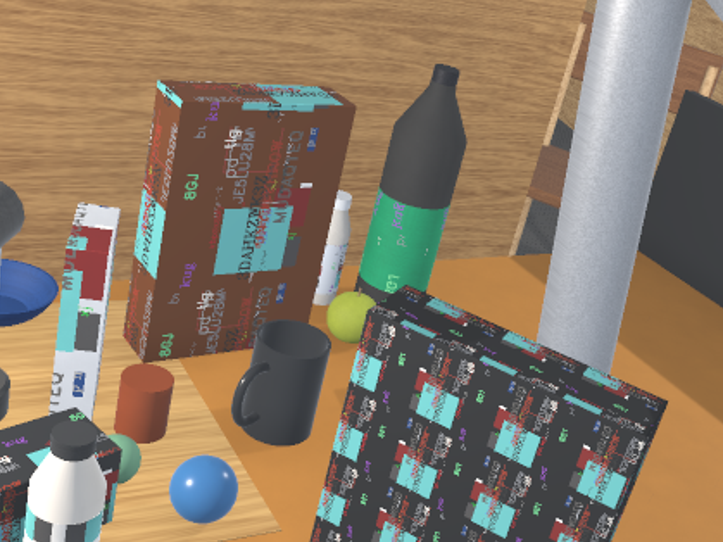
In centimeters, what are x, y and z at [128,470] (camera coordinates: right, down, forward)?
(-19.6, 16.8, 90.1)

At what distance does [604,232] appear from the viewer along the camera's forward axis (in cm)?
76.4

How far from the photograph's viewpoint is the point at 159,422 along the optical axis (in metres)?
0.976

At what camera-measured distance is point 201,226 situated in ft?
3.457

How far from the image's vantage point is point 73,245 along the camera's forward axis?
0.887 m

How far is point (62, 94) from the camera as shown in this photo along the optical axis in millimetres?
1417

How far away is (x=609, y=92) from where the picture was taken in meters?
0.721

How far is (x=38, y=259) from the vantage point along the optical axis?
4.972 feet

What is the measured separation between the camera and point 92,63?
141.7 cm

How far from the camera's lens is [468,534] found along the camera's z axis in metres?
0.717
